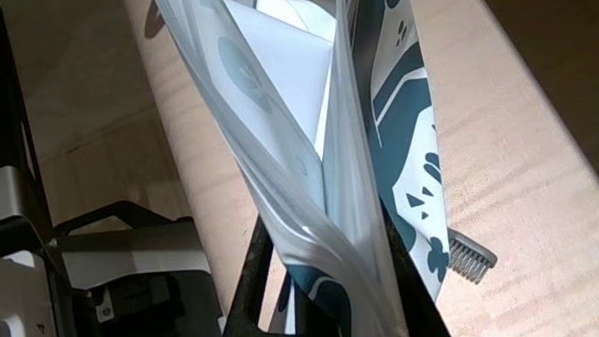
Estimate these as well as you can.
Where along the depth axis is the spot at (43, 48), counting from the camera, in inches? 54.2 in
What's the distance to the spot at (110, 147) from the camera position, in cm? 123.1 cm
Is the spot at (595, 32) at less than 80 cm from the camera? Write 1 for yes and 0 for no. 1
